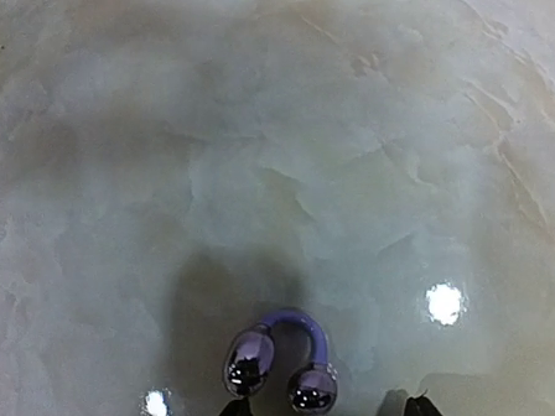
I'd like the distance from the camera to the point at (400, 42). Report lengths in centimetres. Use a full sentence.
The point at (400, 42) is at a depth of 12.6 cm.
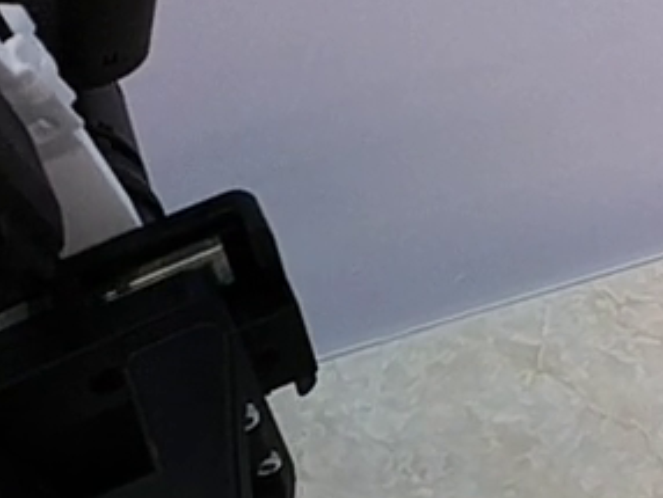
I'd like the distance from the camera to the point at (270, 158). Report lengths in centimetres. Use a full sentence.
The point at (270, 158) is at a depth of 59.2 cm.
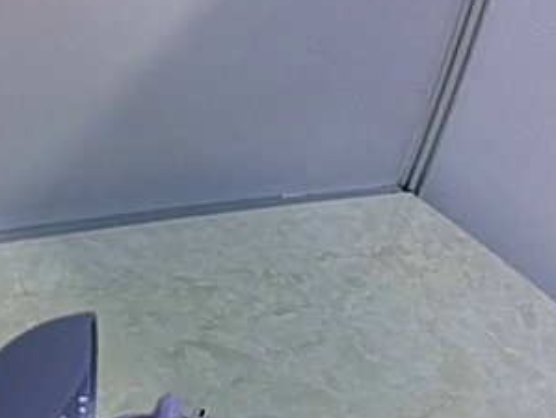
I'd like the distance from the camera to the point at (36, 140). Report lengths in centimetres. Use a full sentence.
The point at (36, 140) is at a depth of 61.2 cm.
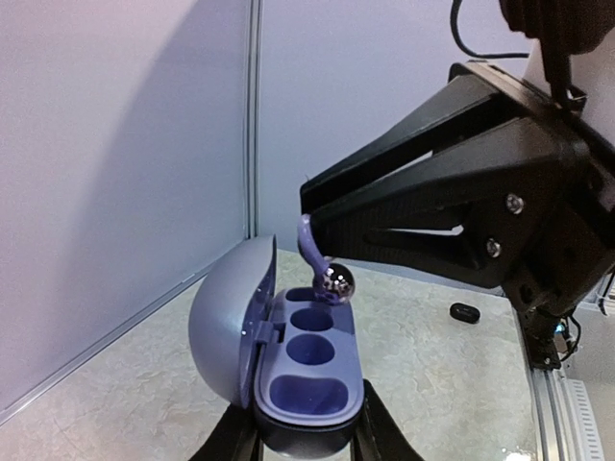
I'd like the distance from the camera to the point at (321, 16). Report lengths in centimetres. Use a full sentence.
The point at (321, 16) is at a depth of 69.4 cm.
